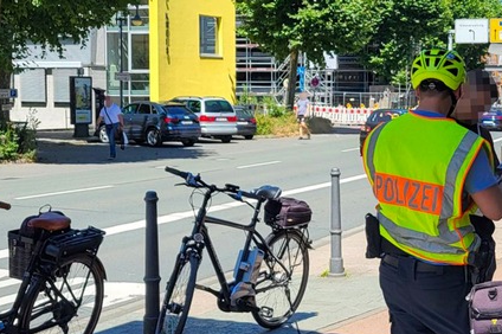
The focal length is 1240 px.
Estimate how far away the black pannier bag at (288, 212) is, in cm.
890.6
